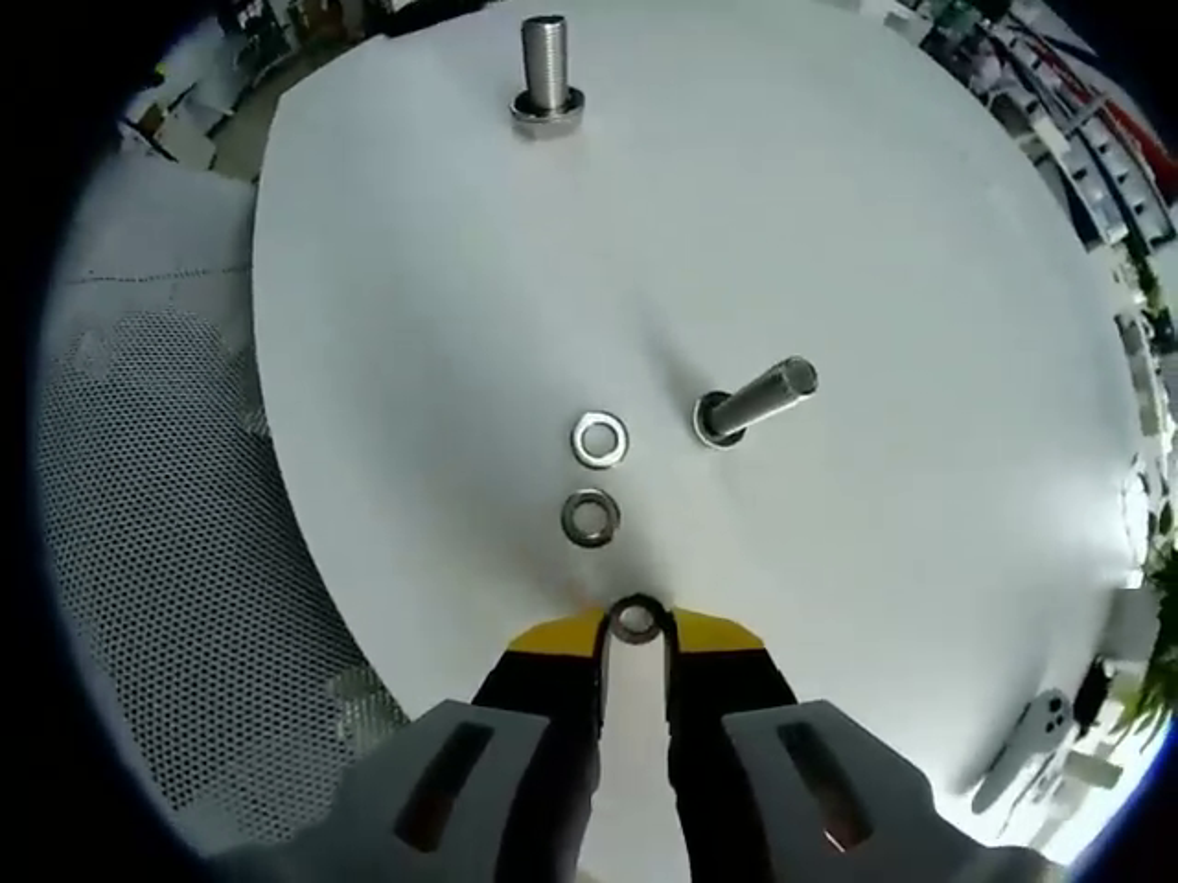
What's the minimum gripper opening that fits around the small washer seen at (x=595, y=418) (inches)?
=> 0.8
